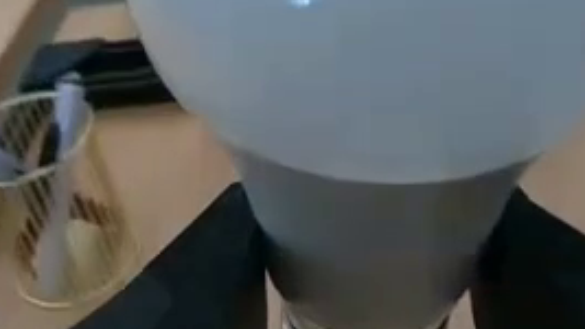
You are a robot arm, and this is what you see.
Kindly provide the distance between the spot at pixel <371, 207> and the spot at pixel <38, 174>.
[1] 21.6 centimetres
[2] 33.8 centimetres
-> [2]
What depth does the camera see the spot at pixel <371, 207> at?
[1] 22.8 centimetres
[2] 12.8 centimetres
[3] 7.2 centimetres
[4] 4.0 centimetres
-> [3]
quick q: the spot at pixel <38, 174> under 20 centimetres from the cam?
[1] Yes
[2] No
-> [2]
